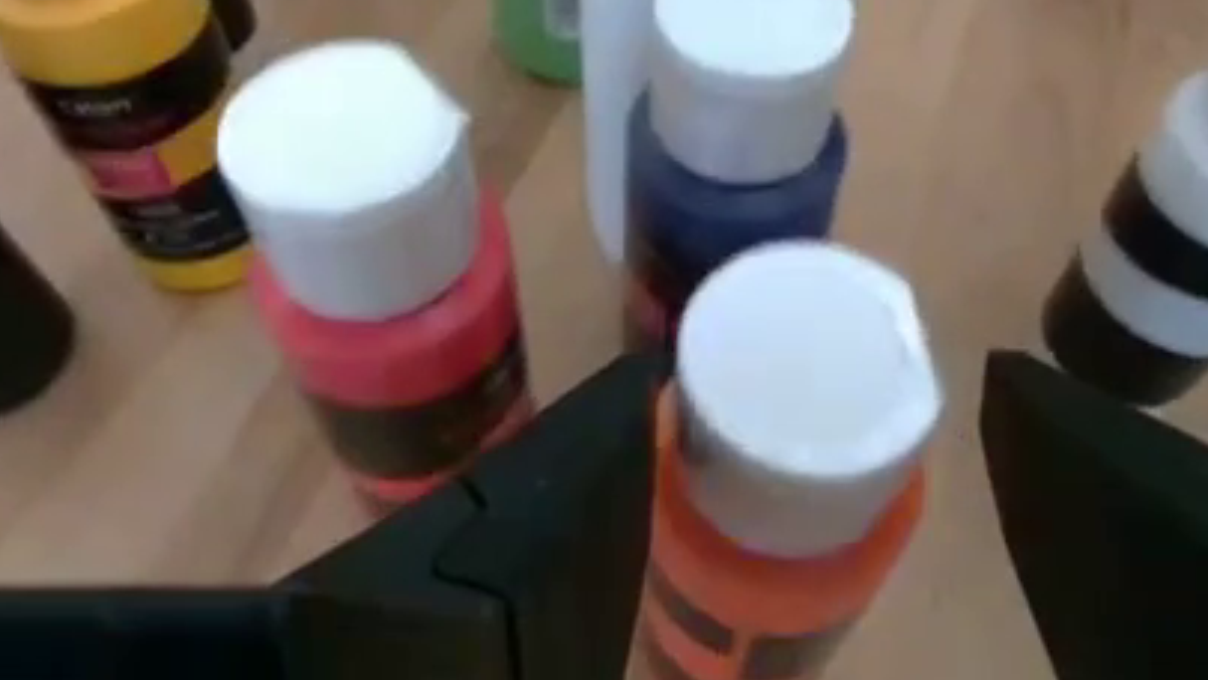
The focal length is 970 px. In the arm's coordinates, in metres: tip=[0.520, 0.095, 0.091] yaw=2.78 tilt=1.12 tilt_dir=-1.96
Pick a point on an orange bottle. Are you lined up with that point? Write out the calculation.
Orange bottle: pixel (788, 466)
Going straight down, the gripper lands at: (816, 395)
Offset right in the image ≈ -0.005 m
Offset up in the image ≈ -0.016 m
Image right, in the arm's axes = (cos(yaw), sin(yaw)) = (cos(2.78), sin(2.78)) = (-0.935, 0.354)
Image up, in the arm's axes = (-sin(yaw), cos(yaw)) = (-0.354, -0.935)
Move = offset right × image right + offset up × image up = -0.005 × (-0.935, 0.354) + (-0.016) × (-0.354, -0.935) = (0.010, 0.013) m
Target = tip + move = (0.520, 0.095) + (0.010, 0.013) = (0.530, 0.108) m
Length of the move = √(0.010² + 0.013²) = 0.016 m
Lined up (within 0.02 m)? 0.016 < 0.02, so yes
